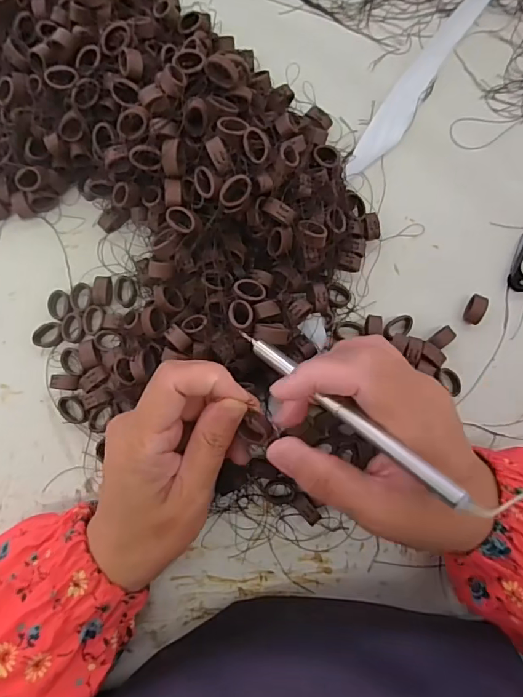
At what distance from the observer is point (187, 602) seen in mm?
302

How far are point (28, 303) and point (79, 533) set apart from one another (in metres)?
0.171

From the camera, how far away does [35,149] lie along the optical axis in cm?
31.0

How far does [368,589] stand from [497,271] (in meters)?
0.240

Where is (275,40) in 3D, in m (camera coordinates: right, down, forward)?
(0.011, -0.235, 0.344)

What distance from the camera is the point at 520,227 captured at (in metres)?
0.328

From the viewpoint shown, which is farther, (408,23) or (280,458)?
(408,23)

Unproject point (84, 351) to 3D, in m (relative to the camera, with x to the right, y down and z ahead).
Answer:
(-0.120, 0.002, 0.312)

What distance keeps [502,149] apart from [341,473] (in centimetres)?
27.7

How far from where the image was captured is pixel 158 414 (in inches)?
8.50

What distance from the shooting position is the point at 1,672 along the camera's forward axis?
221 millimetres

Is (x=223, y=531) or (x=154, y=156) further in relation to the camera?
(x=223, y=531)

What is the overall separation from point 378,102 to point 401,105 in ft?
0.055

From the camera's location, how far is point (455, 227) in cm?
33.1

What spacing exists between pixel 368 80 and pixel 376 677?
381 millimetres

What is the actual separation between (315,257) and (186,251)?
83mm

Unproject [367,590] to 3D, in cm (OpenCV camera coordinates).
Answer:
(7.0, 16.1, 30.4)

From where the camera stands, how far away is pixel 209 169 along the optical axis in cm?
27.1

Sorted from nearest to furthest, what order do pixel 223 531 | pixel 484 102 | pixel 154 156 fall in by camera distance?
pixel 154 156 < pixel 223 531 < pixel 484 102

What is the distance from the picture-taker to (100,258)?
1.091 feet

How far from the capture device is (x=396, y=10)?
0.348 metres

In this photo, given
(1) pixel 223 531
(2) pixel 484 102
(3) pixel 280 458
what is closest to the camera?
(3) pixel 280 458

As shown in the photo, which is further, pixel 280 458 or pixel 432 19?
pixel 432 19
